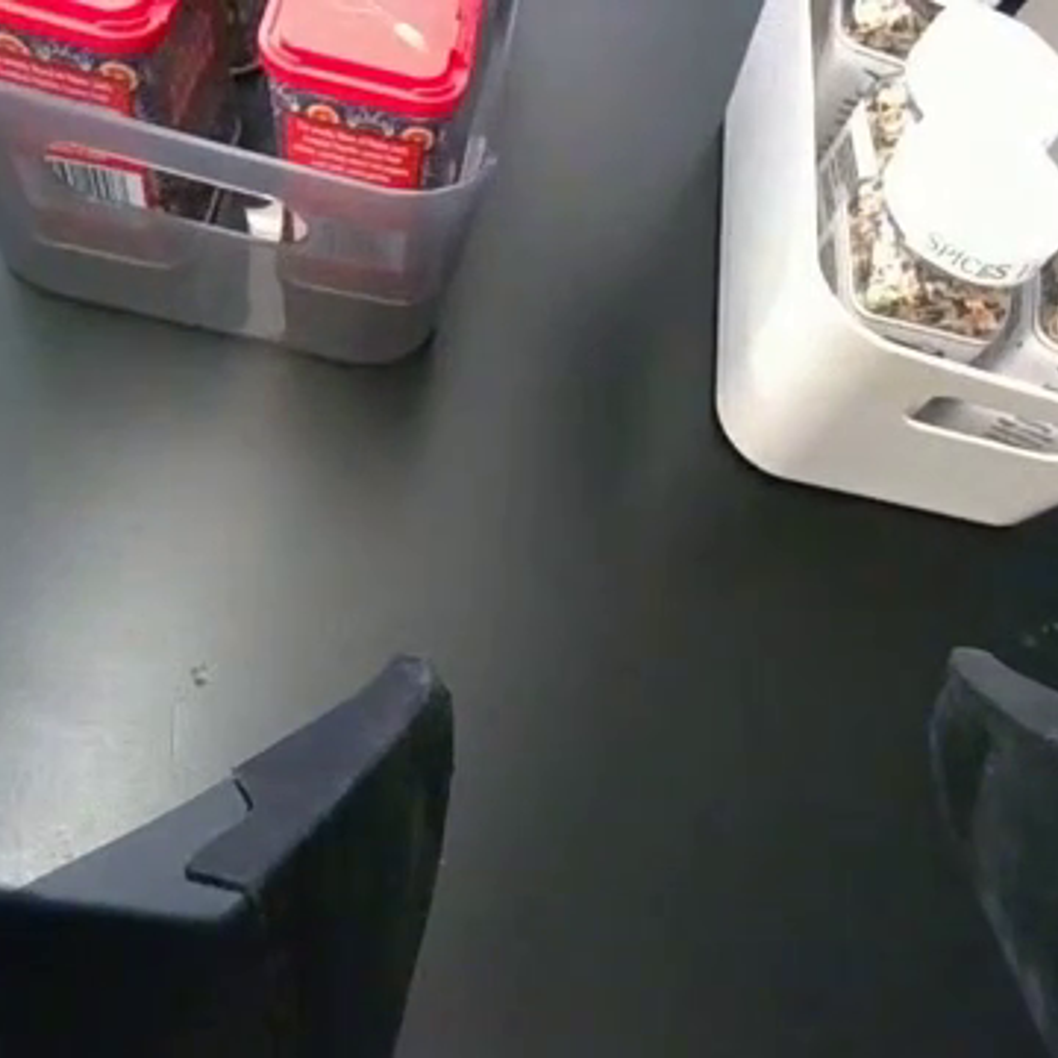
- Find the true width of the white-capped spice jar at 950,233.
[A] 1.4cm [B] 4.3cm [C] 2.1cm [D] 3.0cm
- B
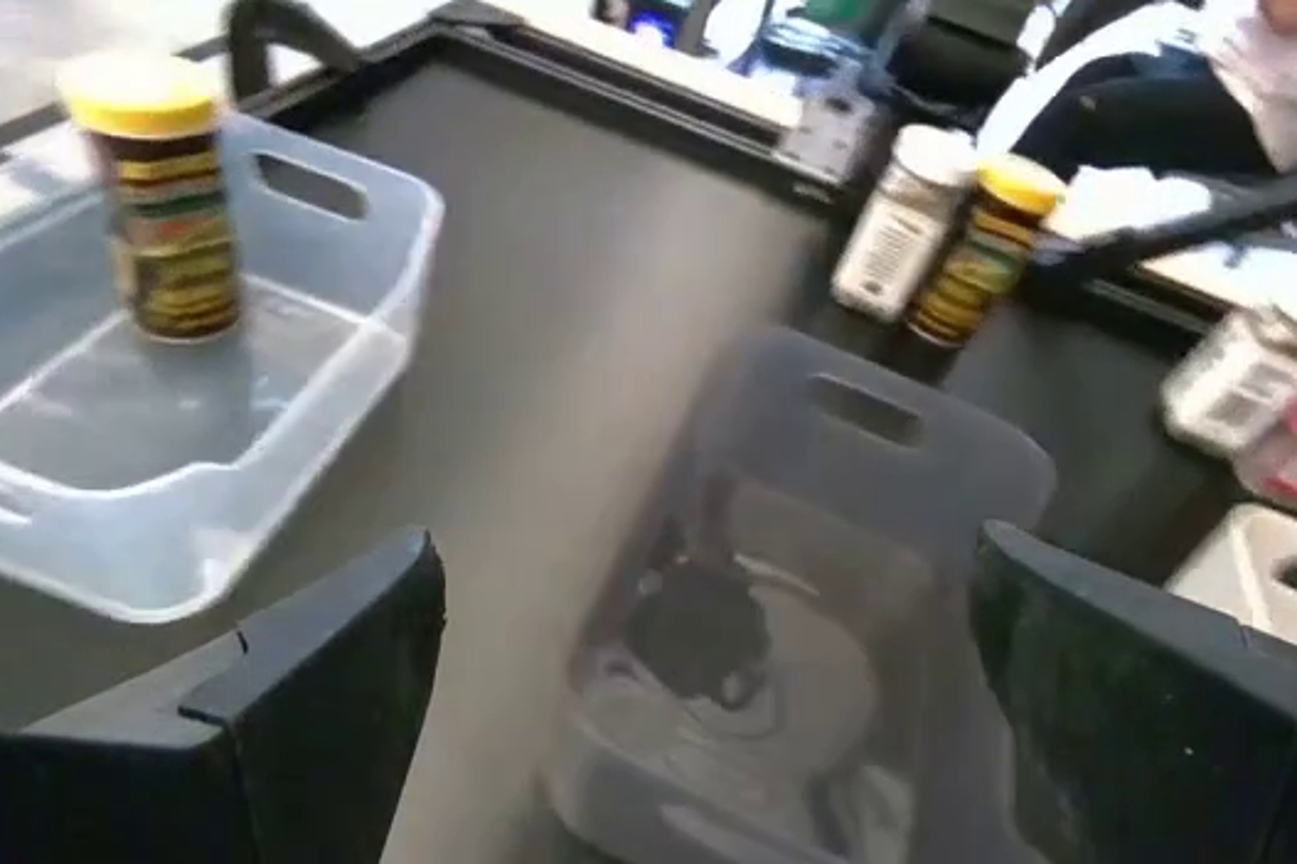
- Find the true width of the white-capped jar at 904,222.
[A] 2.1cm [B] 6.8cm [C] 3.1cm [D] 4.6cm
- D
